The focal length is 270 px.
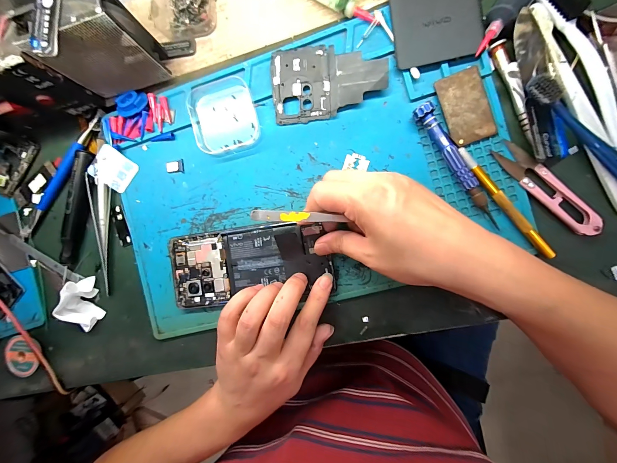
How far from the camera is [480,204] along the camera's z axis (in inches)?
9.05

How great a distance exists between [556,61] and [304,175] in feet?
0.74

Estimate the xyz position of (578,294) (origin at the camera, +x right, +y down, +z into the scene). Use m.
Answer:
(0.168, 0.039, 0.167)

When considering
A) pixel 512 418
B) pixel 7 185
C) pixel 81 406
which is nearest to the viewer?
pixel 7 185

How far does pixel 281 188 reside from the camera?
0.27 meters

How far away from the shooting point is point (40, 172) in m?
0.31

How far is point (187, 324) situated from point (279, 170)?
0.614ft

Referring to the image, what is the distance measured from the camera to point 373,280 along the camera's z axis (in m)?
0.25

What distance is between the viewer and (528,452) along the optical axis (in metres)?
0.74

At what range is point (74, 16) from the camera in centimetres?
19.8

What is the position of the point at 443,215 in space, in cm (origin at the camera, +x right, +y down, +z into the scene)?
(8.9, -1.1, 17.8)

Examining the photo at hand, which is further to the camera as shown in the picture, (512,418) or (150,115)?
(512,418)

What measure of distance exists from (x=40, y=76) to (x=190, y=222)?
170mm

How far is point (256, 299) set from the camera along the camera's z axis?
0.738 ft

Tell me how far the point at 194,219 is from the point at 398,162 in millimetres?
210

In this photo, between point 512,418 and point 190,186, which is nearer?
point 190,186

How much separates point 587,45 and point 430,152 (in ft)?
0.45

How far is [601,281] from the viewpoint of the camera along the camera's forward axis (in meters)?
0.22

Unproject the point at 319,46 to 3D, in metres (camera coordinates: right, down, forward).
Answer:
(0.010, -0.172, 0.249)

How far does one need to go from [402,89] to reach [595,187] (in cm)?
18.0

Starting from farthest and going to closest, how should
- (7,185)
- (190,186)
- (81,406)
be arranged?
(81,406) > (7,185) > (190,186)

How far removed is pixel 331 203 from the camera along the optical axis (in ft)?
0.64

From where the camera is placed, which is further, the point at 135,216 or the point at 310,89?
the point at 135,216
